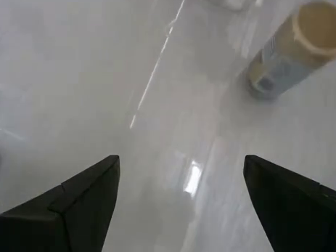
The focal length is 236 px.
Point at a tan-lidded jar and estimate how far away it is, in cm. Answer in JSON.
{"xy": [297, 44], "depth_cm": 21.0}
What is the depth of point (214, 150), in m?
0.29
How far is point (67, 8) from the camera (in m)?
0.32
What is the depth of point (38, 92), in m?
0.29
